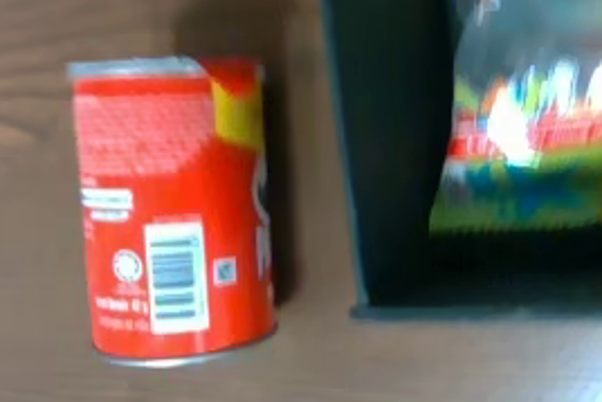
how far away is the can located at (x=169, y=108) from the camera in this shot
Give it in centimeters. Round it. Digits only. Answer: 23
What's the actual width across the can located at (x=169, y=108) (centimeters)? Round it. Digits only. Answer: 6
